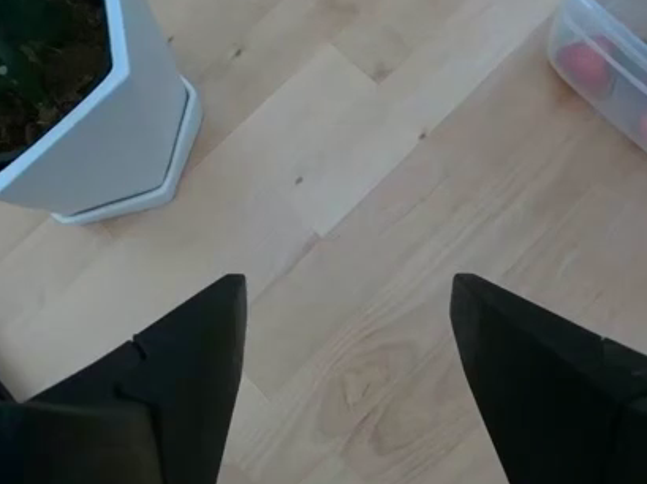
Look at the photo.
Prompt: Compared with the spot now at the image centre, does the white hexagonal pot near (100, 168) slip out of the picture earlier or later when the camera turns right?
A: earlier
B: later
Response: A: earlier

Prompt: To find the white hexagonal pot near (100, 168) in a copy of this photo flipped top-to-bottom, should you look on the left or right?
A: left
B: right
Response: A: left

